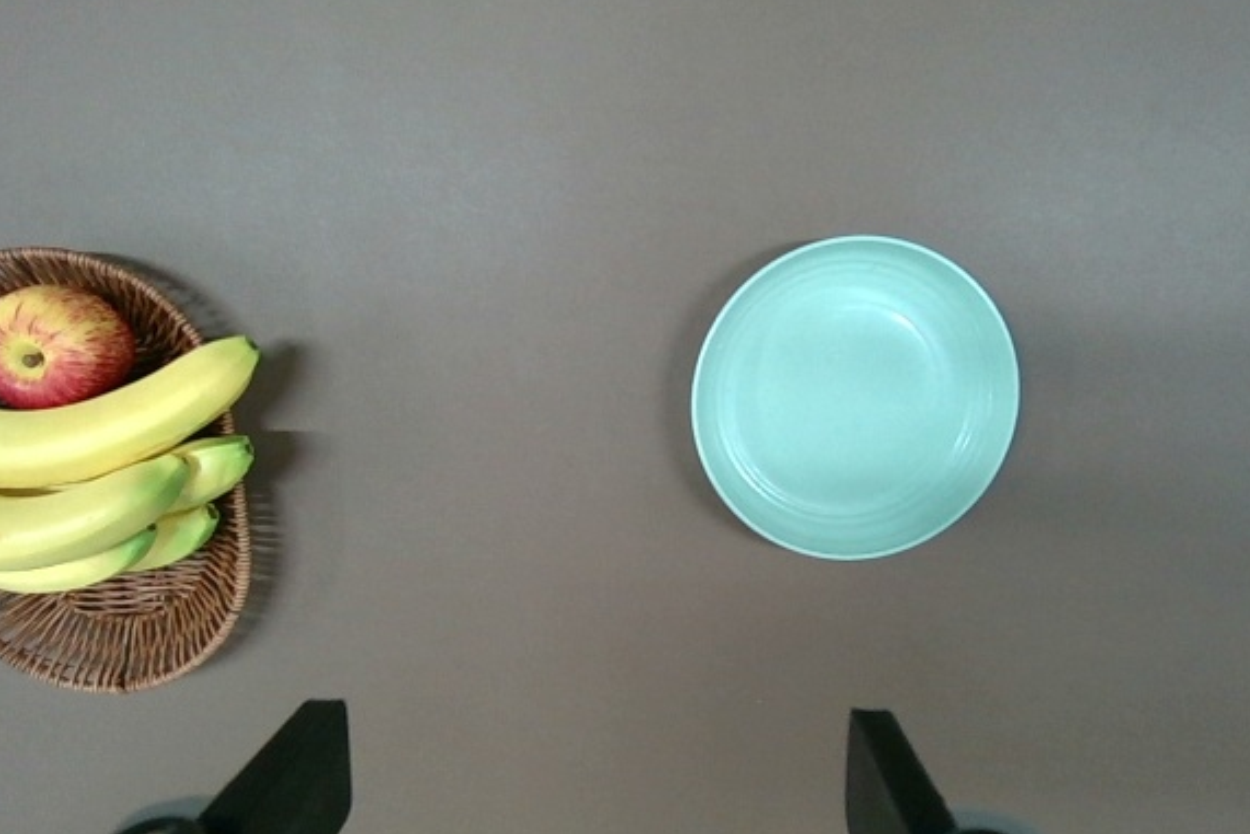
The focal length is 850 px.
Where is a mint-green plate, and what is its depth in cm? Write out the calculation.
Position in the image: (857, 377)
Edges: (692, 398), (1019, 398)
Apparent size = 1019 - 692 = 327 px
Real size: about 19.8 cm
Depth = focal length * real size / apparent size = 850 * 19.8 / 327 = 51.5 cm
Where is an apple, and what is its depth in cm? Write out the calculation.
Position in the image: (49, 344)
Edges: (52, 285), (52, 406)
Apparent size = 406 - 285 = 121 px
Real size: about 6.7 cm
Depth = focal length * real size / apparent size = 850 * 6.7 / 121 = 47.1 cm
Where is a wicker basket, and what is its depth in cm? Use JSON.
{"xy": [117, 635], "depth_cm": 55.6}
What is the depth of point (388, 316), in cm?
52.6
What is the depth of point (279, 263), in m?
0.519
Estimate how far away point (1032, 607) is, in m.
0.567
